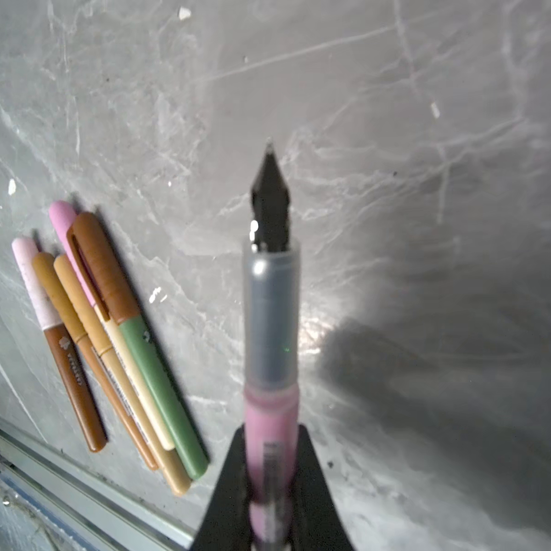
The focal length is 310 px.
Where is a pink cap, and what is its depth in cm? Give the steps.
Location: (25, 249)
Edges: (20, 237), (51, 327)
Size in the image = sqrt((51 - 20)^2 + (327 - 237)^2) = 95 px
True size ≈ 5.8 cm
Depth = focal length * true size / size in the image = 310 * 5.8 / 95 = 18.9 cm
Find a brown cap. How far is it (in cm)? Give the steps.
Location: (87, 238)
Edges: (76, 217), (124, 321)
Size in the image = sqrt((124 - 76)^2 + (321 - 217)^2) = 115 px
True size ≈ 5.7 cm
Depth = focal length * true size / size in the image = 310 * 5.7 / 115 = 15.4 cm
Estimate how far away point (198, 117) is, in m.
0.124
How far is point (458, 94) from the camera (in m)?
0.081
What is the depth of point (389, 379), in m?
0.103
